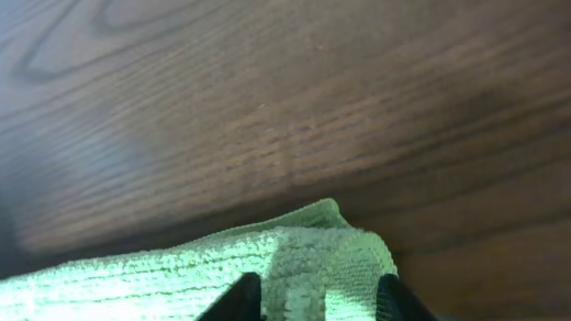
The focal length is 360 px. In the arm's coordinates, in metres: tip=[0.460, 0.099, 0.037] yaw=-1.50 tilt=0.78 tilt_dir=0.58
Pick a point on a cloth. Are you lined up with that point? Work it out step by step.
Cloth: pixel (86, 314)
Where the gripper would land if lowered straight down: (317, 302)
Offset right in the image ≈ -0.128 m
Offset up in the image ≈ -0.016 m
Image right, in the arm's axes = (cos(yaw), sin(yaw)) = (cos(-1.50), sin(-1.50)) = (0.071, -0.997)
Image up, in the arm's axes = (-sin(yaw), cos(yaw)) = (0.997, 0.071)
Move = offset right × image right + offset up × image up = -0.128 × (0.071, -0.997) + (-0.016) × (0.997, 0.071) = (-0.025, 0.126) m
New position = tip + move = (0.460, 0.099) + (-0.025, 0.126) = (0.435, 0.225) m
Distance to move = √((-0.025)² + 0.126²) = 0.128 m
Lined up (within 0.02 m)? 0.128 ≥ 0.02, so no
